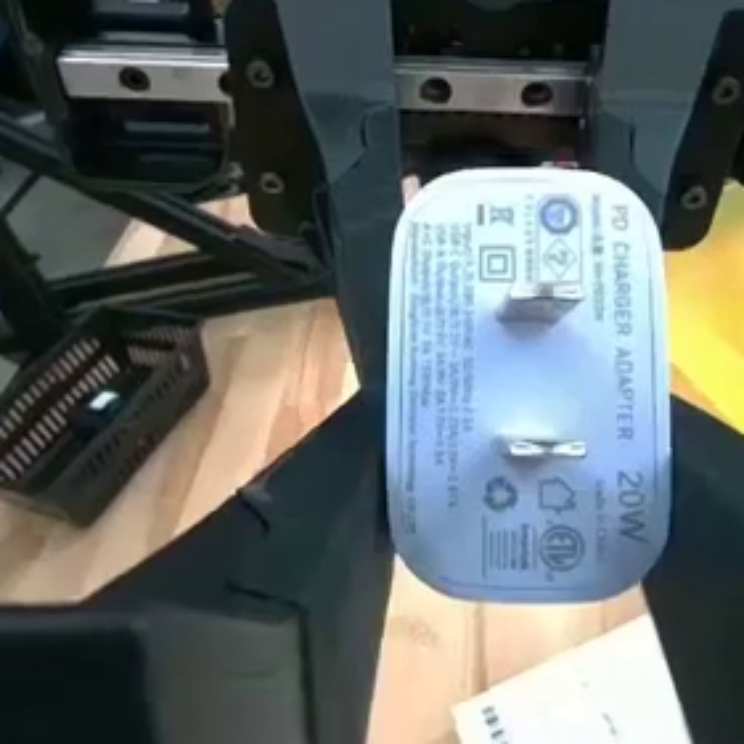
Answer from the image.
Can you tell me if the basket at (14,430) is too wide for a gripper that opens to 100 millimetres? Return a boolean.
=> true
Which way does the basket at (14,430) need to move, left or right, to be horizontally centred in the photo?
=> right
